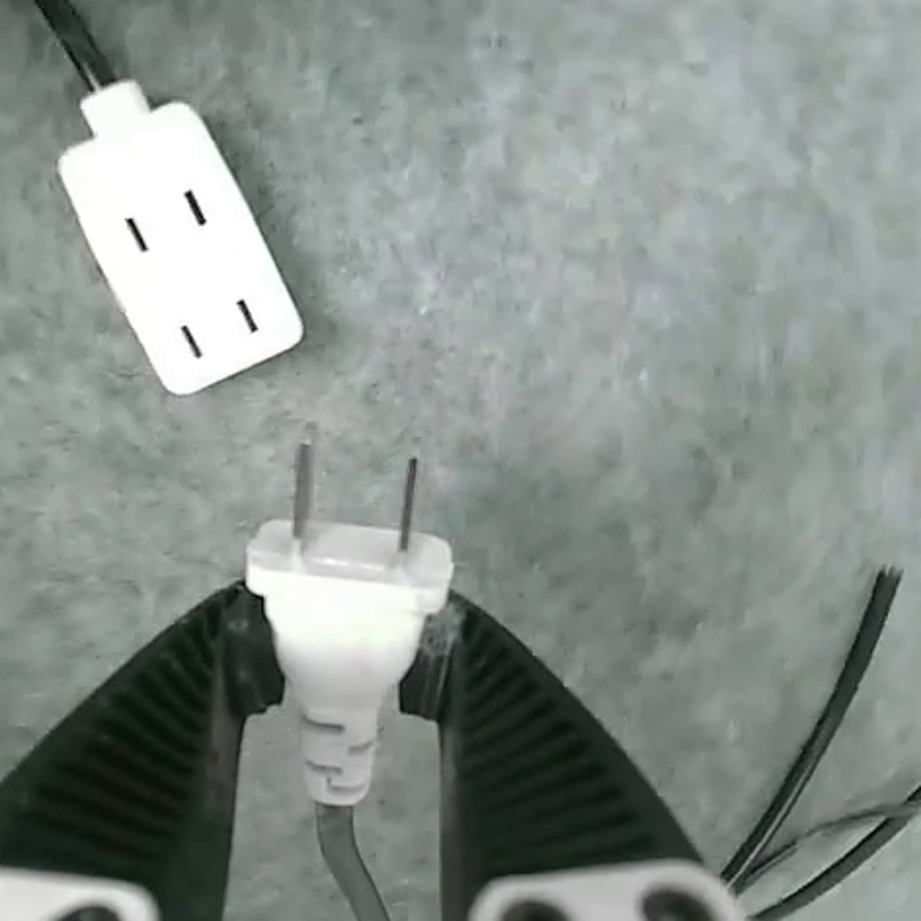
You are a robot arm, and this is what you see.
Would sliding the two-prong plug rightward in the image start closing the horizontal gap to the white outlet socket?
no
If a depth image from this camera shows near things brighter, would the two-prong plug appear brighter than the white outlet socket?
yes
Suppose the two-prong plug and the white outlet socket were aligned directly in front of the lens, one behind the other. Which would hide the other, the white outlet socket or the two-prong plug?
the two-prong plug
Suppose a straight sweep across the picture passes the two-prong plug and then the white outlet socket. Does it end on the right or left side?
left
